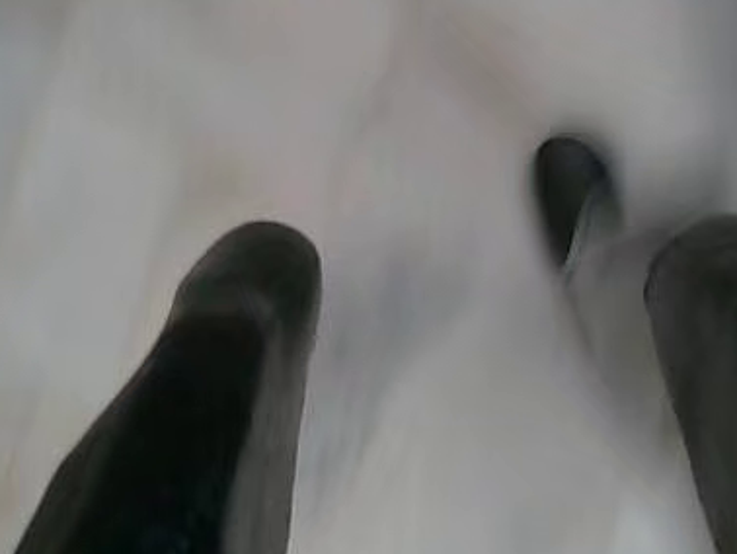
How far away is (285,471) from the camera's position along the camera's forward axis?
0.265 feet

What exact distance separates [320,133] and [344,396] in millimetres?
213

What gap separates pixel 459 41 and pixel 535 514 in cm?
37.7

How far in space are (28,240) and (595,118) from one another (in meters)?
0.498

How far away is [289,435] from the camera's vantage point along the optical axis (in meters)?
0.084

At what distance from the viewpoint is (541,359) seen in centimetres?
61.3

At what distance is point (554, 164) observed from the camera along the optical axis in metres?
0.599

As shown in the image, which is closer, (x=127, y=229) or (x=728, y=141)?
(x=728, y=141)

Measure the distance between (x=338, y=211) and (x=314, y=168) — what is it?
4.0 centimetres

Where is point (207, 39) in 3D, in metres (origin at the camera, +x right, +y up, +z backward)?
(-0.132, 0.195, -0.643)

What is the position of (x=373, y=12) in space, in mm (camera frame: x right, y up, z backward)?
(4, 210, -613)

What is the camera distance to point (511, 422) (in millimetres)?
619

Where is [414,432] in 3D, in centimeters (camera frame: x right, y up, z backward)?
(3.7, -12.2, -63.3)

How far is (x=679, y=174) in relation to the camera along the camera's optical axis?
585mm

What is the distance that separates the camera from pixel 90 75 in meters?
0.677

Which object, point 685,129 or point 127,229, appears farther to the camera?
point 127,229

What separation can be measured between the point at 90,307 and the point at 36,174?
4.99 inches

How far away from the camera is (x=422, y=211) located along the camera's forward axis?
627 mm

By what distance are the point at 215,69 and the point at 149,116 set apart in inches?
2.78

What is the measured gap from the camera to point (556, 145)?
1.960 ft
